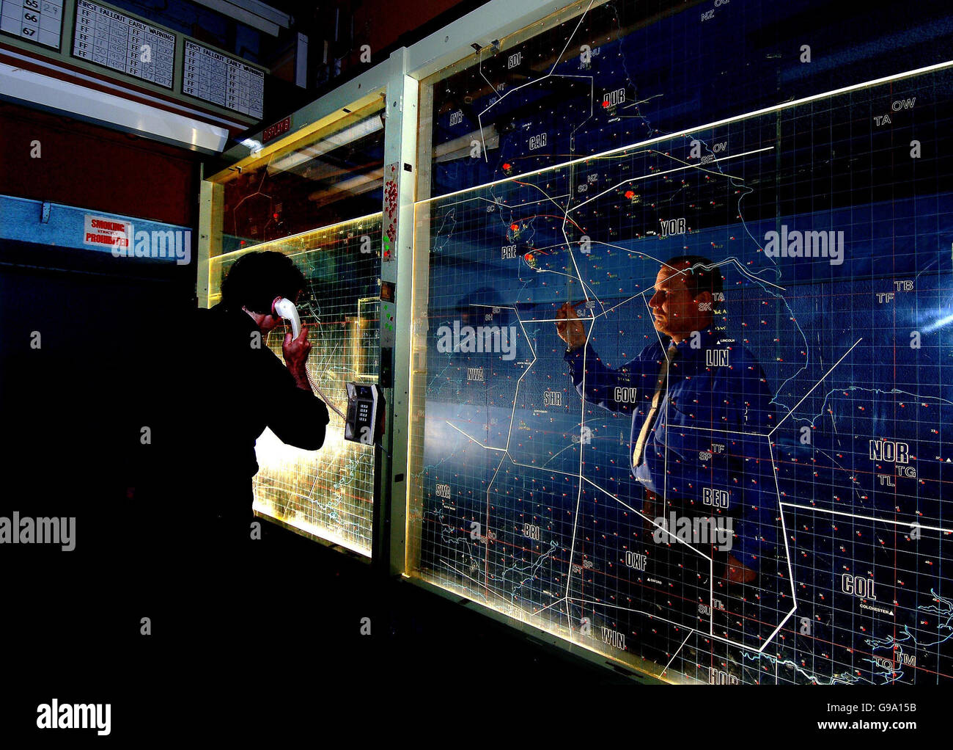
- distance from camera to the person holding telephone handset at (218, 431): 5.5 feet
